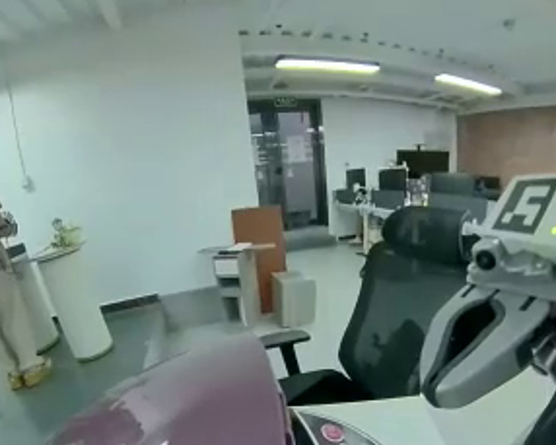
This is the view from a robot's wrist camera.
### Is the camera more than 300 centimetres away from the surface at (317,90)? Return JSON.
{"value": true}

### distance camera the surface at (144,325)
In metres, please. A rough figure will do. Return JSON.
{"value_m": 2.09}

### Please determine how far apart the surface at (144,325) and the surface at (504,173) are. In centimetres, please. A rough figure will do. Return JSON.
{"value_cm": 618}

